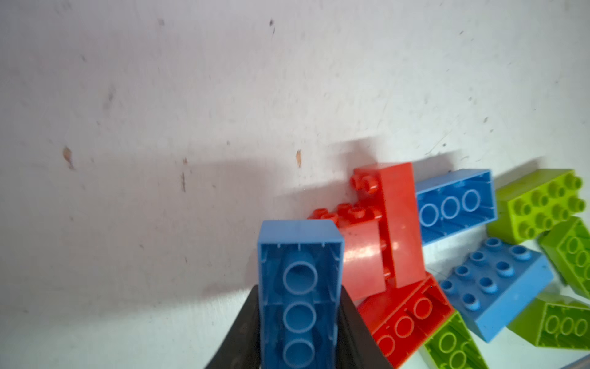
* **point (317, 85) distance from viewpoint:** 12.9 cm.
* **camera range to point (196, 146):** 11.9 cm.
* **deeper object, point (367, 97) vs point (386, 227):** Point (367, 97).
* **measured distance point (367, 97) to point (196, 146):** 11.1 cm.
